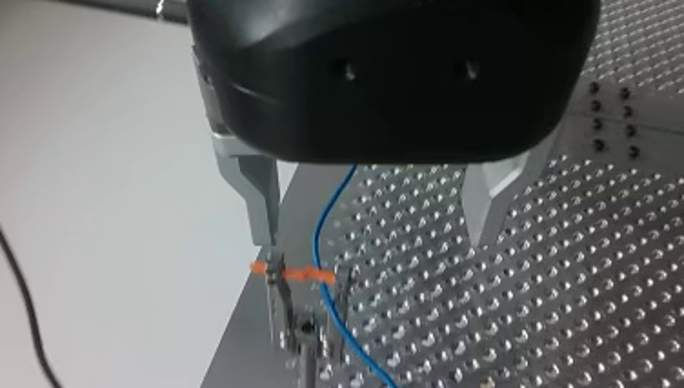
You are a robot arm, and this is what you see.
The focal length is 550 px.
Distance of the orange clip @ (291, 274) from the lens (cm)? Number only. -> 20.7
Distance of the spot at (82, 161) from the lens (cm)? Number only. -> 50.3
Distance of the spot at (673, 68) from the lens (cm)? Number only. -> 60.5
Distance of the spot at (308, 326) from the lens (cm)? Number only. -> 23.8
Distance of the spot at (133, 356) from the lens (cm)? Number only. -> 36.9
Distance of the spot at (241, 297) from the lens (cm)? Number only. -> 38.7
